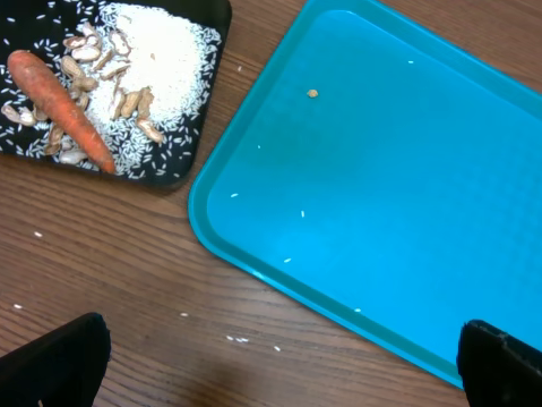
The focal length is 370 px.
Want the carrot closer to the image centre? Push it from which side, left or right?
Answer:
left
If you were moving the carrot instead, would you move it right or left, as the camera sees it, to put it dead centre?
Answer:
right
